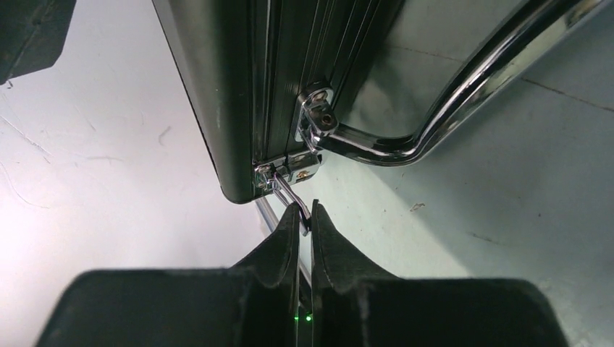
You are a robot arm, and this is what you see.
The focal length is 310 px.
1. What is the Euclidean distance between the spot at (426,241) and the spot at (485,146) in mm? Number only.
55
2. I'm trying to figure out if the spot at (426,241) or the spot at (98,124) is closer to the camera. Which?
spot at (426,241)
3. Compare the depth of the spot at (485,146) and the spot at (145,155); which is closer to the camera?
spot at (485,146)
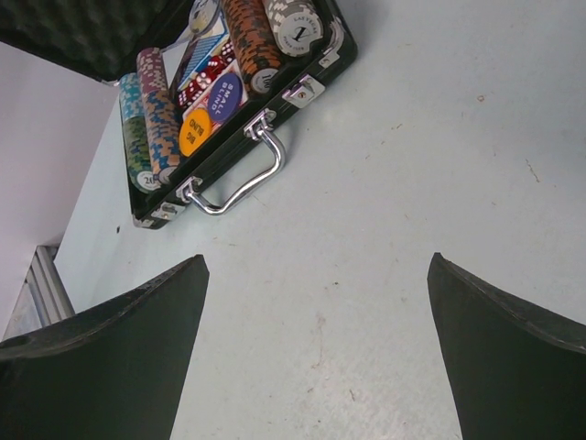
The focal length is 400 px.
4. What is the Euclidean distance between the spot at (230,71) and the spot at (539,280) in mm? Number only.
314
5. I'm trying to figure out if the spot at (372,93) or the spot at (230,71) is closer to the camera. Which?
spot at (372,93)
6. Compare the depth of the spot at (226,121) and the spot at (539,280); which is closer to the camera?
spot at (539,280)
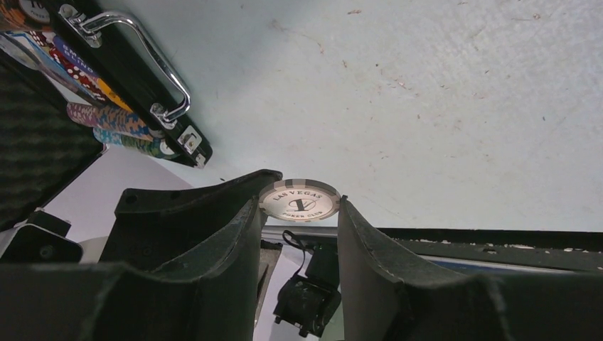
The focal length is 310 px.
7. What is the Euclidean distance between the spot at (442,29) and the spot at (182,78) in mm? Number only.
242
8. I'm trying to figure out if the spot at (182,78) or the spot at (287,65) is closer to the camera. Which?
spot at (287,65)
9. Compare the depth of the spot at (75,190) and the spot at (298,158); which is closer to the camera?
spot at (298,158)
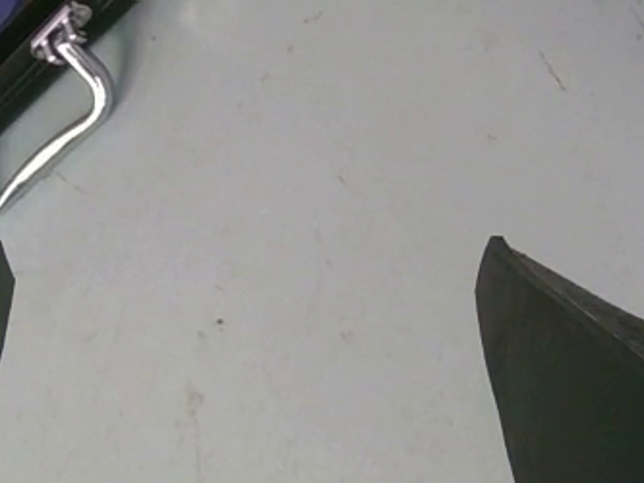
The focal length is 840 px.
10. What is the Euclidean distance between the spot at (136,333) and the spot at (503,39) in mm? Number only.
183
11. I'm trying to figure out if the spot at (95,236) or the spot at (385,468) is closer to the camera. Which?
spot at (385,468)
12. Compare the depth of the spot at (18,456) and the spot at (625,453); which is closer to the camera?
spot at (625,453)
